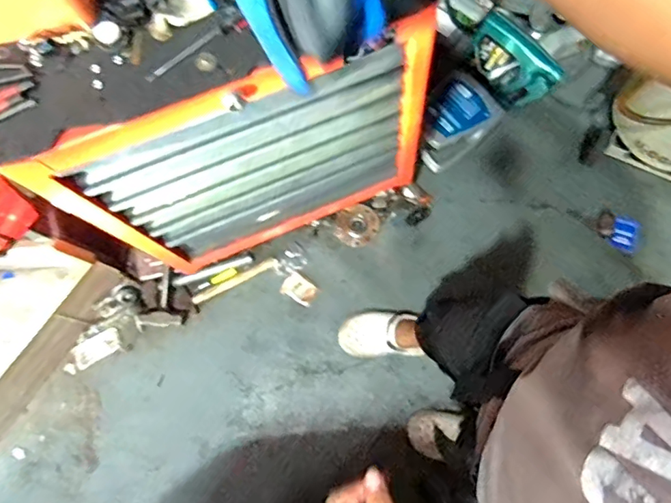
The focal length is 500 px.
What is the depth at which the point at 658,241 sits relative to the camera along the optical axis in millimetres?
1449

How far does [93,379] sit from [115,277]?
28.5 centimetres

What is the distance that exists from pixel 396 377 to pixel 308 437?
28.9cm

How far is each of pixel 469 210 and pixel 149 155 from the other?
40.60 inches

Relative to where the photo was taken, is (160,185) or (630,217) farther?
(630,217)

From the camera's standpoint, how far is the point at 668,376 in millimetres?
268

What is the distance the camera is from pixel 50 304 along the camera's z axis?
1329 mm

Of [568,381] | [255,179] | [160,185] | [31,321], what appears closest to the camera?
[568,381]

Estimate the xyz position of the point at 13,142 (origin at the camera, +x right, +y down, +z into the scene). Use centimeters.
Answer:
(-43.4, -14.8, 71.0)

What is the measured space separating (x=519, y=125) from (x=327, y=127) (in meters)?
0.860

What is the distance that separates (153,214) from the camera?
1023mm

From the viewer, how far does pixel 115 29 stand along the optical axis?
71.8 cm

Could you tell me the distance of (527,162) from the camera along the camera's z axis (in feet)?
5.156

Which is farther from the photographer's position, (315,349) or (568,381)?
(315,349)

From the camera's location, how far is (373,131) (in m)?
1.095

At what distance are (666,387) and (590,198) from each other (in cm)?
142.3

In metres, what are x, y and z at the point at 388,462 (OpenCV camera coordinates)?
(0.142, 0.560, 1.361)

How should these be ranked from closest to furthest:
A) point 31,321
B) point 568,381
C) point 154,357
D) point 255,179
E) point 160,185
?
1. point 568,381
2. point 160,185
3. point 255,179
4. point 31,321
5. point 154,357

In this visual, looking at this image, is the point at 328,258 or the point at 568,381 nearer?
the point at 568,381

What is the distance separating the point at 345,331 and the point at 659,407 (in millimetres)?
1154

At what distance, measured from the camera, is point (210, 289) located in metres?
1.526

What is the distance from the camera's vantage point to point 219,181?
1006 mm

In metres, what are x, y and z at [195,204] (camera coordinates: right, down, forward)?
(-0.287, -0.099, 1.060)
